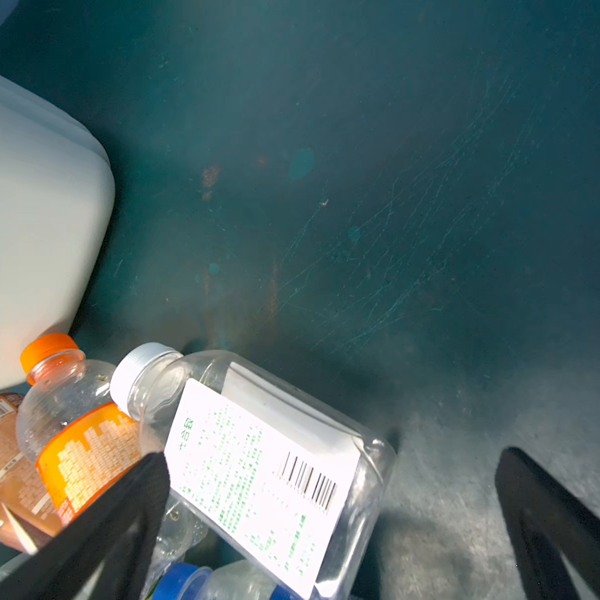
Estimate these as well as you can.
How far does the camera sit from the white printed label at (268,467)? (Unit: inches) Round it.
6
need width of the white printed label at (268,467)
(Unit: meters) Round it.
0.09
